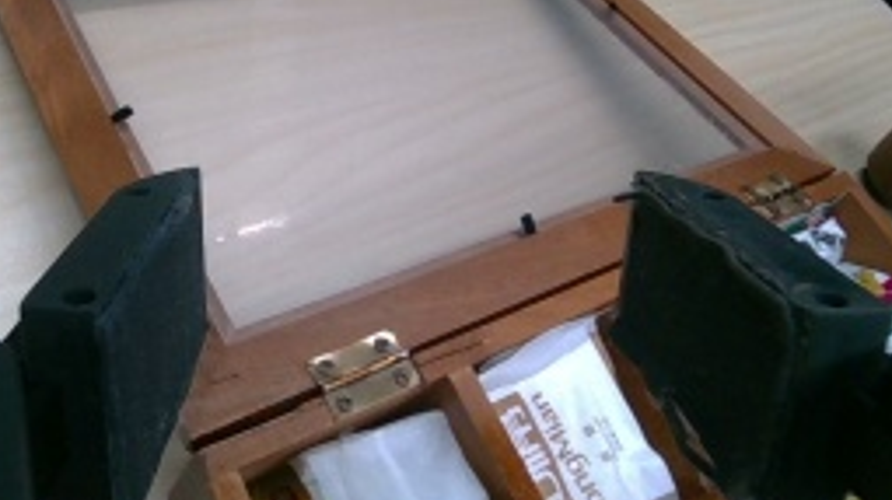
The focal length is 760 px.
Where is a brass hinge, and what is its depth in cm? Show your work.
Pixel: (365, 372)
Edges: (353, 345), (377, 403)
Span in the image = sqrt((377 - 353)^2 + (403 - 345)^2) = 63 px
Actual span ≈ 1.5 cm
Depth = focal length * actual span / span in the image = 760 * 1.5 / 63 = 18.1 cm
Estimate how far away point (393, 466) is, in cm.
17.4
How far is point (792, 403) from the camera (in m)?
0.07
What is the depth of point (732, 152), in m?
0.29
